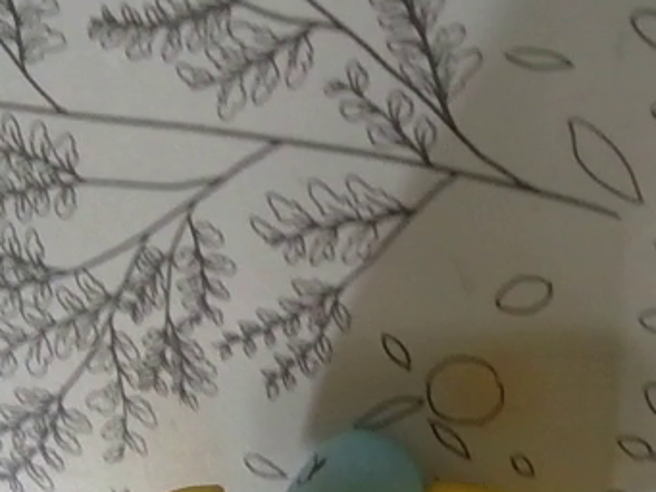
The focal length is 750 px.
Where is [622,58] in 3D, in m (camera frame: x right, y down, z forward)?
(0.031, -0.020, 0.079)

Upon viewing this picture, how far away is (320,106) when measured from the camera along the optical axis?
0.279ft

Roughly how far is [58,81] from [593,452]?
0.078 meters

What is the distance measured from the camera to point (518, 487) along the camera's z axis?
0.304 ft

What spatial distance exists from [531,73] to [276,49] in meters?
0.028

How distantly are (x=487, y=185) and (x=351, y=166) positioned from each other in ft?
0.051

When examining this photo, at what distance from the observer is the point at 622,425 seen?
89 millimetres

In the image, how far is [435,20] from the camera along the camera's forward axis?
0.081 meters

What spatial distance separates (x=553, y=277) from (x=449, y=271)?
0.012m

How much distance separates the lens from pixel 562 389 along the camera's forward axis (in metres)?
0.089

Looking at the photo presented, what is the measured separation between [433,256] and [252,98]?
2.8cm

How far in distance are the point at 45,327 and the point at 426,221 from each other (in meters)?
0.051

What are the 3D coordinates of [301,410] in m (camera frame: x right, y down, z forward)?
(-0.003, 0.021, 0.095)

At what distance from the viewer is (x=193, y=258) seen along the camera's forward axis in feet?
0.302

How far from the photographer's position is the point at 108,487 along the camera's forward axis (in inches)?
4.02

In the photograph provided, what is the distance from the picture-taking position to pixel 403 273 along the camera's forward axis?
0.289ft

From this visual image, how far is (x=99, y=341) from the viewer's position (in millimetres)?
97

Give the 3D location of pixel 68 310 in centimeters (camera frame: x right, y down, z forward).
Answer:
(-3.4, 0.8, 9.6)
